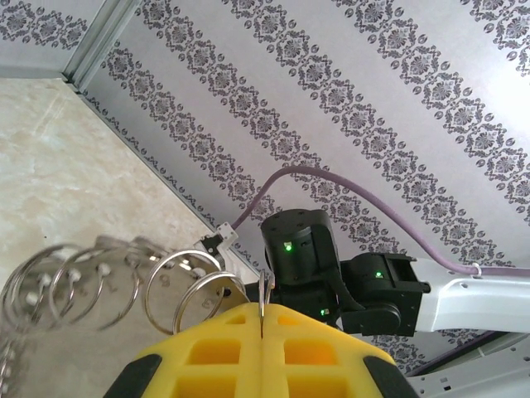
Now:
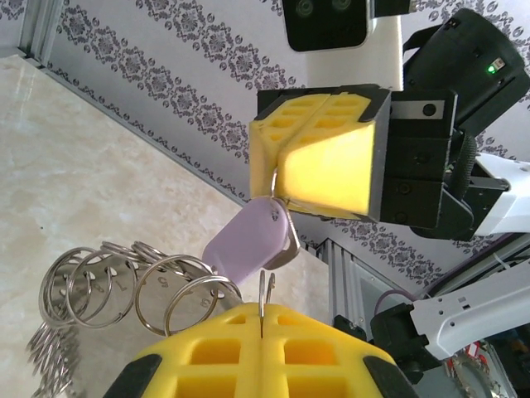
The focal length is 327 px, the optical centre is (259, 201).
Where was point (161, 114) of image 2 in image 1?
[177, 154]
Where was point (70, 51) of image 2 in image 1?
[108, 85]
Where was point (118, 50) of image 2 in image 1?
[151, 92]
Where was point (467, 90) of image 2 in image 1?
moved
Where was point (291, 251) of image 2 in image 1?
moved
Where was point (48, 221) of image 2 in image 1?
[53, 232]
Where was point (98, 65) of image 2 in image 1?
[130, 101]
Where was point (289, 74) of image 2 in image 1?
[304, 141]
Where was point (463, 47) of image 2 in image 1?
moved
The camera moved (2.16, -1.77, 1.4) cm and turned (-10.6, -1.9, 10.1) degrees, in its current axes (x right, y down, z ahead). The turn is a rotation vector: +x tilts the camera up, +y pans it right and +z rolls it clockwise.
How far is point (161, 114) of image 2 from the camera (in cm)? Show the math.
In image 1: (177, 154)
Lens distortion: small
Corrected for the turn = (177, 154) rotated by (10.6, 1.9, -10.1) degrees = (173, 106)
Disparity in x = 173 - 161 = 12 px
Pixels from centre = 173 - 259 = -86 px
Depth = (focal length * move right - pixels from centre * move ahead) / disparity = (327 * 2.16 - (-86) * 1.4) / 12 = (706.32 - (-120.4)) / 12 = 826.72 / 12 = 68.9 cm
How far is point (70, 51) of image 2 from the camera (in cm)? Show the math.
In image 1: (108, 85)
Lens distortion: small
Corrected for the turn = (108, 85) rotated by (10.6, 1.9, -10.1) degrees = (85, 45)
Disparity in x = 85 - 70 = 15 px
Pixels from centre = 85 - 259 = -174 px
Depth = (focal length * move right - pixels from centre * move ahead) / disparity = (327 * 2.16 - (-174) * 1.4) / 15 = (706.32 - (-243.6)) / 15 = 949.92 / 15 = 63.3 cm
